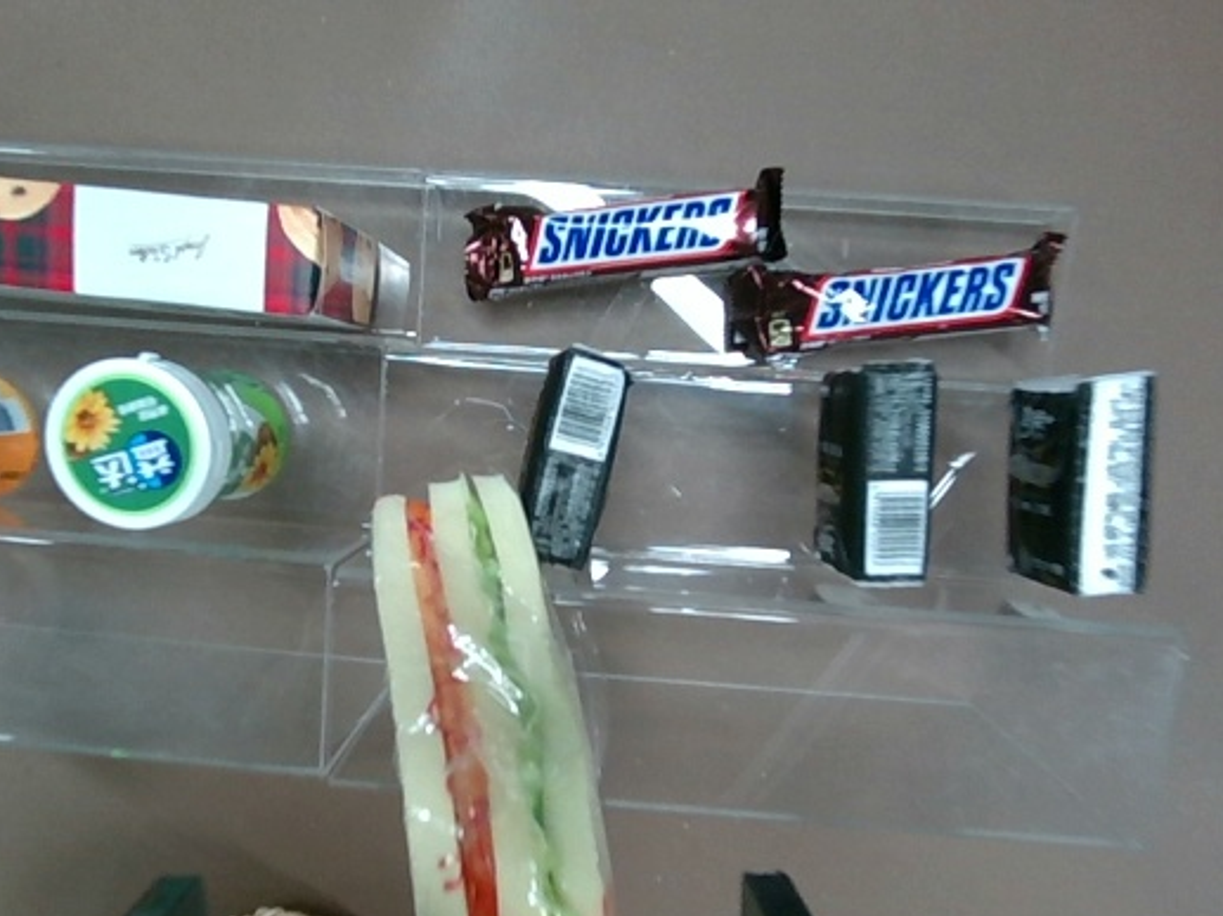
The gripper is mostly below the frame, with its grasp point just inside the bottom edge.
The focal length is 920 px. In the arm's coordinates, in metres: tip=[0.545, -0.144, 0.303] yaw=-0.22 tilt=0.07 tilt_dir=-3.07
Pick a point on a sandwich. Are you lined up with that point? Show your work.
Sandwich: pixel (488, 739)
Where the gripper would land: (529, 713)
Error right in the picture: about -0.010 m
Error up in the picture: about -0.005 m
Picture right, in the arm's axes = (cos(yaw), sin(yaw)) = (cos(-0.22), sin(-0.22)) = (0.976, -0.218)
Picture up, in the arm's axes = (-sin(yaw), cos(yaw)) = (0.218, 0.976)
Move = error right * picture right + error up * picture up = -0.010 * (0.976, -0.218) + (-0.005) * (0.218, 0.976) = (-0.011, -0.003) m
Target = tip + move = (0.545, -0.144) + (-0.011, -0.003) = (0.534, -0.147) m
Distance to move = sqrt((-0.011)^2 + (-0.003)^2) = 0.011 m
Lined up (within 0.02 m)? 0.011 < 0.02, so yes
